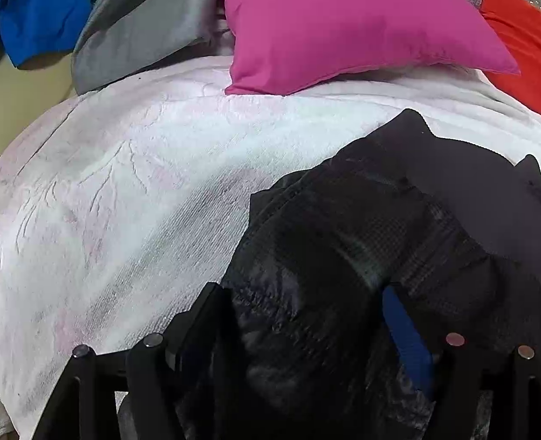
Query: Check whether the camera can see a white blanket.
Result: Yes.
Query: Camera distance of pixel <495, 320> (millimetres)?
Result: Around 93 mm.
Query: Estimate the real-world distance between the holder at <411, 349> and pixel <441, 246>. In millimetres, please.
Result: Not in the image.
